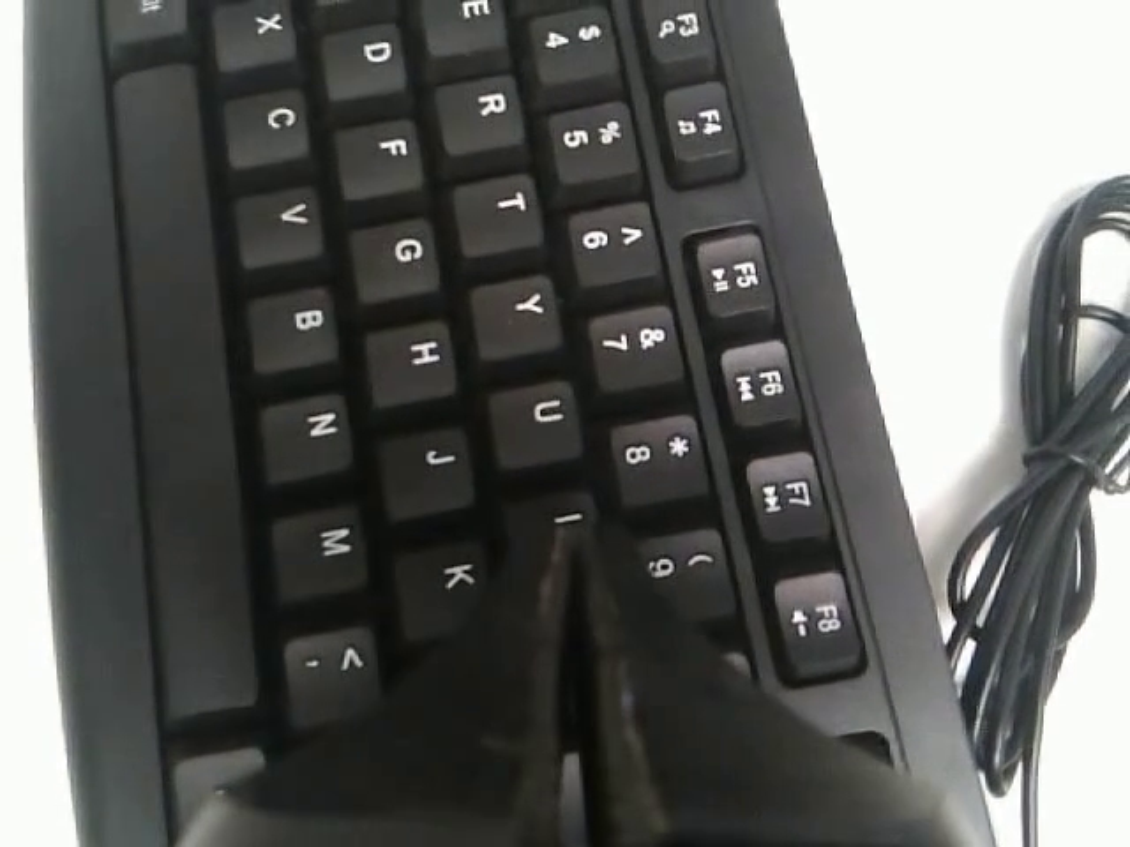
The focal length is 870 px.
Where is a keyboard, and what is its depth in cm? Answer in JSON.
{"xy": [410, 283], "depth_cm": 15.3}
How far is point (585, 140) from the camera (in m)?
0.156
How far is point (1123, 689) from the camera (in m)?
0.156
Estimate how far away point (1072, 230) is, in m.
0.170
